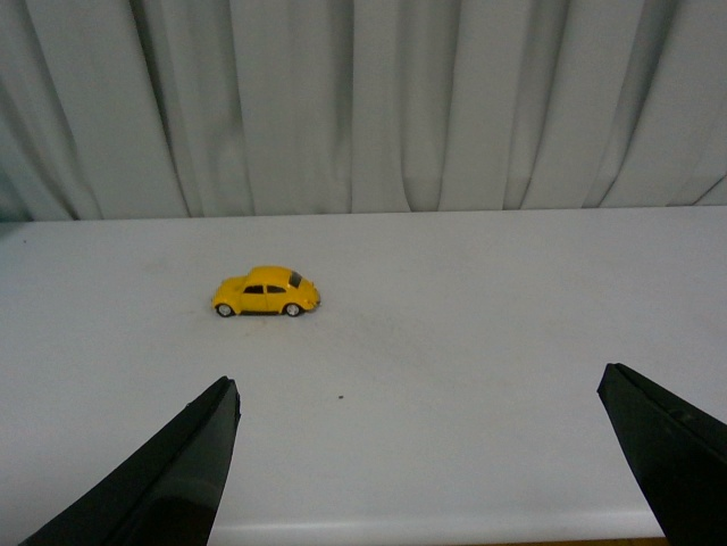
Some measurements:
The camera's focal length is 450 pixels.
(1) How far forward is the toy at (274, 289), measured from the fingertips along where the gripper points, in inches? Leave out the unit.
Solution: 13.7
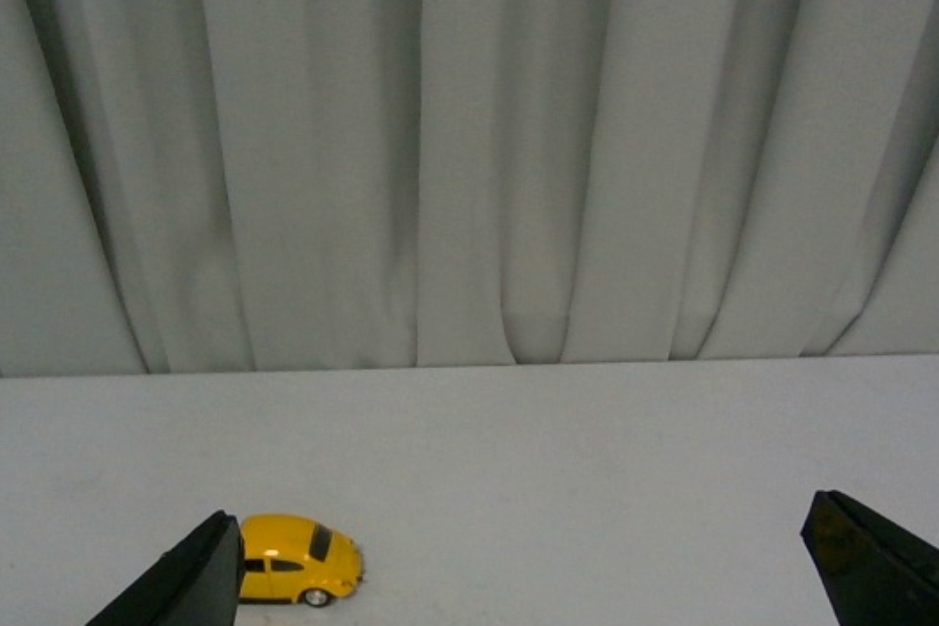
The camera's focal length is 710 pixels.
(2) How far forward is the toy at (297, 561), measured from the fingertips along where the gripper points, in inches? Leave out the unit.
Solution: 7.2
